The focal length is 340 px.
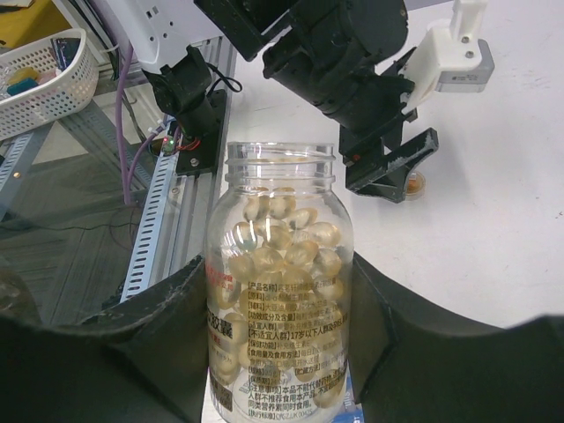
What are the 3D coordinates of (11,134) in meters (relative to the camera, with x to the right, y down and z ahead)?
(-0.596, -0.175, 0.745)

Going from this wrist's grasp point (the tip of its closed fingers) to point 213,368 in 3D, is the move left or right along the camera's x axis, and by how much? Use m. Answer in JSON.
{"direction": "left", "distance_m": 0.021}

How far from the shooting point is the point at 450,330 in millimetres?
64

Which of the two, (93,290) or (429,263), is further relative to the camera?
(93,290)

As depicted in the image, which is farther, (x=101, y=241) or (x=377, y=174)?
(x=101, y=241)

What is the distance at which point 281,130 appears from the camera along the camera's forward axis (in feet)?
1.82

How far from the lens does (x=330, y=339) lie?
105 mm

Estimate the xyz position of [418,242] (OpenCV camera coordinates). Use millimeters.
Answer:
(156, 33, 395)

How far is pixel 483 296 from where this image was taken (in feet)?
1.14

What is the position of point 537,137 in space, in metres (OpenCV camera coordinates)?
(0.326, -0.098, 0.436)

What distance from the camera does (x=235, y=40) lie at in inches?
11.17

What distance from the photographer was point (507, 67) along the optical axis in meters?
0.52

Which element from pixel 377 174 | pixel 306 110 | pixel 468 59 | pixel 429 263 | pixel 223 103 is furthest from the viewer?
pixel 223 103

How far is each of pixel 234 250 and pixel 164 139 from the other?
575mm

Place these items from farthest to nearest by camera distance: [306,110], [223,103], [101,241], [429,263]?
[101,241] > [223,103] > [306,110] > [429,263]

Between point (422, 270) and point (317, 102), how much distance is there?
21.4cm

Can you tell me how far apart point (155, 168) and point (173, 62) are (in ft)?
0.62

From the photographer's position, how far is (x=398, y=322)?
74 mm

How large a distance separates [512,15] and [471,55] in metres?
0.47

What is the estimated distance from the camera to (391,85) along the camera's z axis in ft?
1.00

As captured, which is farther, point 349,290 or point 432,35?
point 432,35

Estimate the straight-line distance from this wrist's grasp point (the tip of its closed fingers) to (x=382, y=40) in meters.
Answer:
0.18

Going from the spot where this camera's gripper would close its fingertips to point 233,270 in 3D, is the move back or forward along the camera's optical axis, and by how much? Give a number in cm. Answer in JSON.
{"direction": "back", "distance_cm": 5.0}

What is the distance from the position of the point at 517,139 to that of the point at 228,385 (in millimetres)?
489

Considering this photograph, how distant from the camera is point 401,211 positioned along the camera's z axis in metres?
0.42

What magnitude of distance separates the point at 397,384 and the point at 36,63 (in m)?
1.03

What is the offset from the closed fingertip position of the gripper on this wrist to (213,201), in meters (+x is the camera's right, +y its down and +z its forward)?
(-0.102, -0.036, 0.361)
